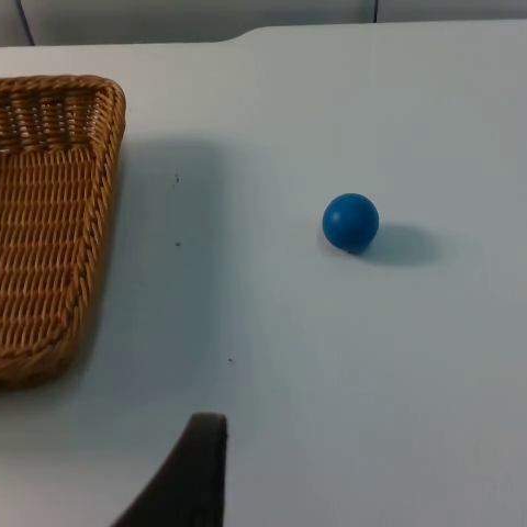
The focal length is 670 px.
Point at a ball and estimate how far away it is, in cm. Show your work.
Location: (349, 222)
Opposite edges: (337, 248), (364, 195)
Size in the image = sqrt((364 - 337)**2 + (248 - 195)**2) = 59 px
Physical size ~ 4.4 cm
Depth = focal length * physical size / size in the image = 670 * 4.4 / 59 = 50.0 cm
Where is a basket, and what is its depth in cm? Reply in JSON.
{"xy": [7, 220], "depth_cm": 54.5}
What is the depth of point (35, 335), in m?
0.469
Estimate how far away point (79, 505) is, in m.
0.402
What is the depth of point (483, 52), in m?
0.694
